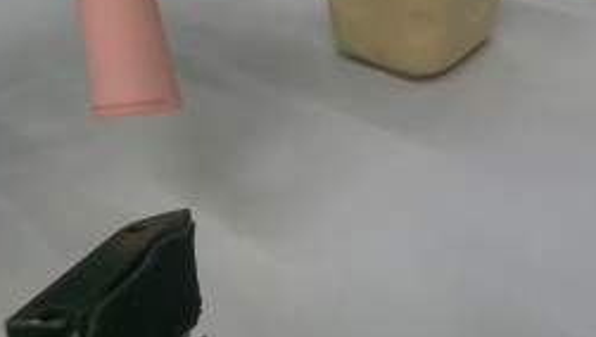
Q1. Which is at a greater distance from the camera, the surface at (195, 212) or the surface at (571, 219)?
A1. the surface at (195, 212)

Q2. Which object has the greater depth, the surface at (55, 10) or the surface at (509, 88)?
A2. the surface at (55, 10)

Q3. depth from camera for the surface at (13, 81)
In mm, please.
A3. 358 millimeters

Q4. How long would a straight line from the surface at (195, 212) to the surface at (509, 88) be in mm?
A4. 180 millimeters

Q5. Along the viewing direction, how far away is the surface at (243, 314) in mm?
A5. 192 millimeters

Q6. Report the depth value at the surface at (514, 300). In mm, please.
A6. 178 millimeters

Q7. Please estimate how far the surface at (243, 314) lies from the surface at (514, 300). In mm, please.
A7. 100 millimeters

